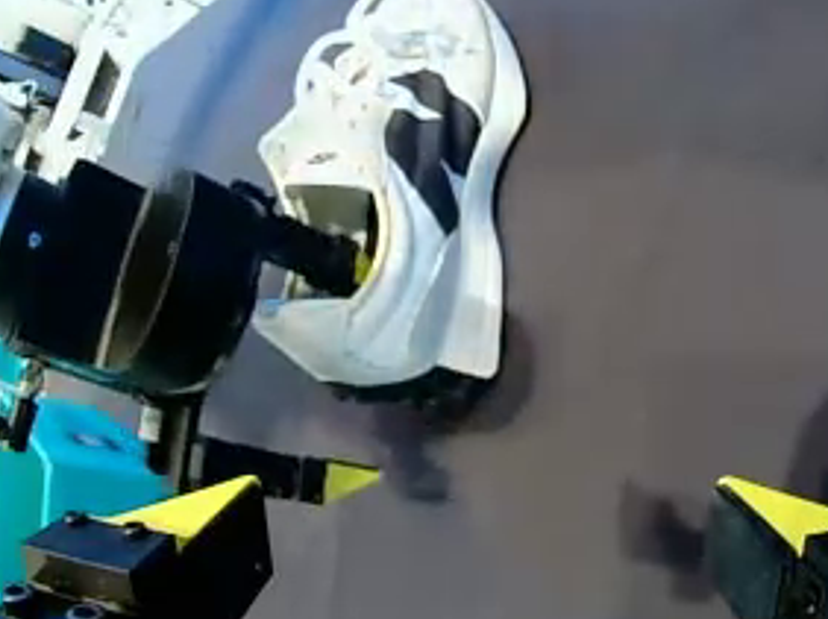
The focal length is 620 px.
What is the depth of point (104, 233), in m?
0.181
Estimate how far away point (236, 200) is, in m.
0.188
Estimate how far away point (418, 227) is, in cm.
30.2
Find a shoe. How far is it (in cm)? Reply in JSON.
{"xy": [389, 151], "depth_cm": 30.3}
